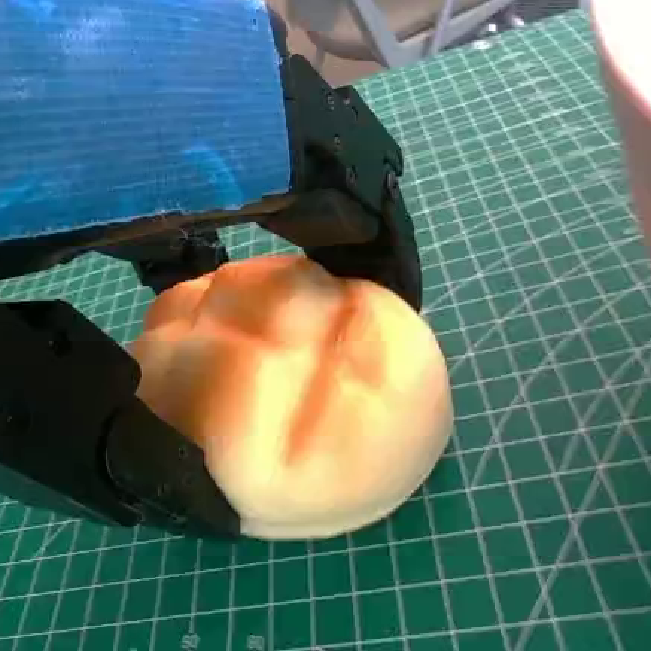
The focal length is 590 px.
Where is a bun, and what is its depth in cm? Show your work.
Location: (294, 391)
Endpoints: (216, 271), (394, 508)
Apparent size = sqrt((394 - 216)^2 + (508 - 271)^2) = 296 px
Actual size ≈ 6.4 cm
Distance from the camera = focal length * actual size / apparent size = 590 * 6.4 / 296 = 12.8 cm
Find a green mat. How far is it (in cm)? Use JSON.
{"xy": [554, 532], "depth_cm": 12.3}
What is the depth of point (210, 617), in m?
0.134
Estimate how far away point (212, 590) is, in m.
0.138
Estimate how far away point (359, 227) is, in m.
0.113
